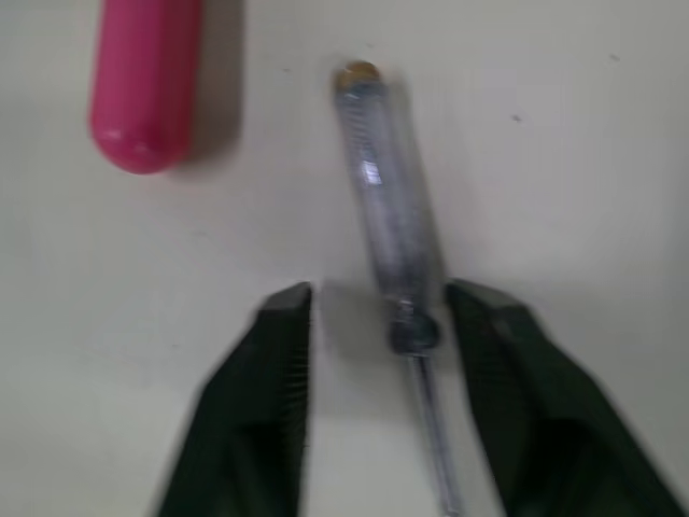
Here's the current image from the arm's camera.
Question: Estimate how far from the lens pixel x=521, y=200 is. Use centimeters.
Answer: 10.1cm

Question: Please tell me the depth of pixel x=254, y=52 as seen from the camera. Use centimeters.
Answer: 11.1cm

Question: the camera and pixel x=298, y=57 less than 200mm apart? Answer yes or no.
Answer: yes

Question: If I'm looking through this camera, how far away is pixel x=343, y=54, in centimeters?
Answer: 10.8cm

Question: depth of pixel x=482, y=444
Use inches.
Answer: 3.1in

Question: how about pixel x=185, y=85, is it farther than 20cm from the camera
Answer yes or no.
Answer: no

